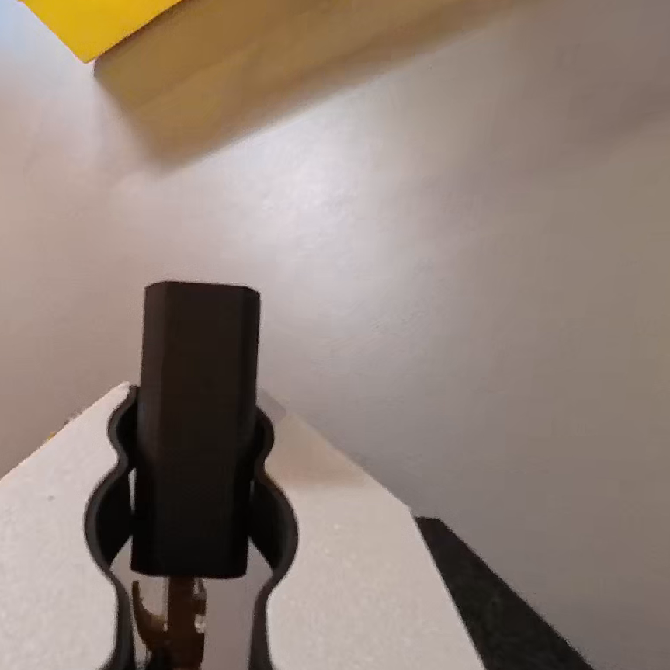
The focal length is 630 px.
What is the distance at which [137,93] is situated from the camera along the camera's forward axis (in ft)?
1.171

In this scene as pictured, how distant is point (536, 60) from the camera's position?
22.2cm

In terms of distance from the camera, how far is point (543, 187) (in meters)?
0.193

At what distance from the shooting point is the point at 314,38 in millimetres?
293

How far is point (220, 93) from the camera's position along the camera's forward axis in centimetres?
31.0

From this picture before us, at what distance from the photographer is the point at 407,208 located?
0.211 meters

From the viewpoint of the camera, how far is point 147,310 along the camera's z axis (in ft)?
0.354

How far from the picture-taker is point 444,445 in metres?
0.160

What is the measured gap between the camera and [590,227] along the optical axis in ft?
0.588
